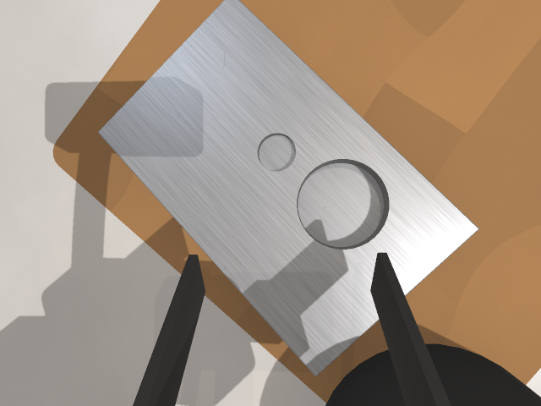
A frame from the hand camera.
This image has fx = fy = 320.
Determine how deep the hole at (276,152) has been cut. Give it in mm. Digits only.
4
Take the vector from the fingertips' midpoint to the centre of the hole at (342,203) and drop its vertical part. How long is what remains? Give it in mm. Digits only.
34
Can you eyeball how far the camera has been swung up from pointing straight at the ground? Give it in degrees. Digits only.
8
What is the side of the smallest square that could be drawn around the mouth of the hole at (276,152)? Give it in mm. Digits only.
18
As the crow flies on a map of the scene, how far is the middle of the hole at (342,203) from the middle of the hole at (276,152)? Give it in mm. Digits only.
37
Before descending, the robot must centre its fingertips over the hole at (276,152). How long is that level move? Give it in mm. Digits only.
50
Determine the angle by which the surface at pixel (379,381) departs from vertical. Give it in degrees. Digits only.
0
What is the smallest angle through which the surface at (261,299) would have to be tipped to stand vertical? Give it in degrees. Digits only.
90
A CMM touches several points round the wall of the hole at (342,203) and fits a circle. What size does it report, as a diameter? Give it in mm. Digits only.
40
